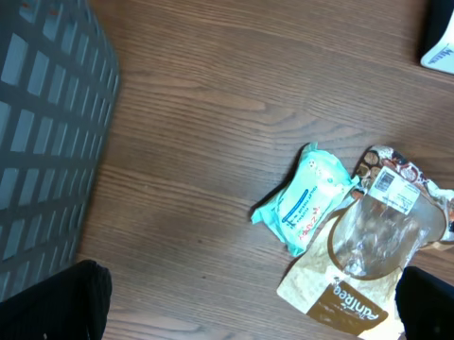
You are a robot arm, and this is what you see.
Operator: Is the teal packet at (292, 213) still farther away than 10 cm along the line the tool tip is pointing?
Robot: yes
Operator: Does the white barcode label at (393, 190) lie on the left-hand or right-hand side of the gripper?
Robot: I'm going with right.
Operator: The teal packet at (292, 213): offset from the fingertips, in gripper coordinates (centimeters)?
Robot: It's 4.8 cm to the right, 12.8 cm down and 22.6 cm forward in the gripper's frame.
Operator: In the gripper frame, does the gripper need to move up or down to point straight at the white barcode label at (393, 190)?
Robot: You'd move down.
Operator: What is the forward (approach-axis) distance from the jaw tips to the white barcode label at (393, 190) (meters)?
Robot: I'd say 0.244 m.
